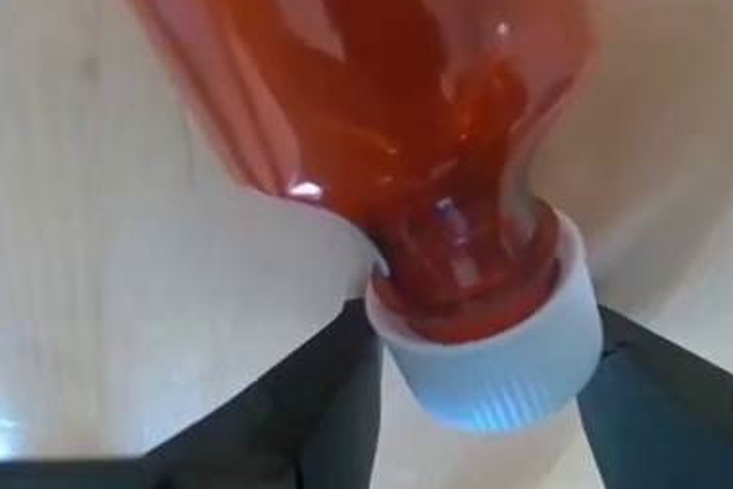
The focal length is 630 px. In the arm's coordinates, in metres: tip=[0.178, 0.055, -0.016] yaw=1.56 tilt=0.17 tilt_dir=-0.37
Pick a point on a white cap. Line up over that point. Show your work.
White cap: at (495, 382)
Going straight down, the gripper lands at: (468, 341)
Gap right in the picture ≈ 0.003 m
Gap up in the picture ≈ 0.010 m, ignoring height (the point only appears below the landing spot because of the viewpoint)
Picture right, in the arm's axes = (cos(yaw), sin(yaw)) = (cos(1.56), sin(1.56)) = (0.011, 1.000)
Picture up, in the arm's axes = (-sin(yaw), cos(yaw)) = (-1.000, 0.011)
Move = gap right × picture right + gap up × picture up = 0.003 × (0.011, 1.000) + 0.010 × (-1.000, 0.011) = (-0.010, 0.003) m
New position = tip + move = (0.178, 0.055) + (-0.010, 0.003) = (0.168, 0.058) m
Length of the move = √((-0.010)² + 0.003²) = 0.010 m
Lined up before moving (within 0.02 m)? 0.010 < 0.02, so yes
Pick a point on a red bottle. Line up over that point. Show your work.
Red bottle: at (362, 12)
Going straight down, the gripper lands at: (468, 341)
Gap right in the picture ≈ -0.015 m
Gap up in the picture ≈ 0.057 m
Picture right, in the arm's axes = (cos(yaw), sin(yaw)) = (cos(1.56), sin(1.56)) = (0.011, 1.000)
Picture up, in the arm's axes = (-sin(yaw), cos(yaw)) = (-1.000, 0.011)
Move = gap right × picture right + gap up × picture up = -0.015 × (0.011, 1.000) + 0.057 × (-1.000, 0.011) = (-0.057, -0.014) m
New position = tip + move = (0.178, 0.055) + (-0.057, -0.014) = (0.121, 0.041) m
Length of the move = √((-0.057)² + (-0.014)²) = 0.059 m
Lined up before moving (within 0.02 m)? 0.059 ≥ 0.02, so no
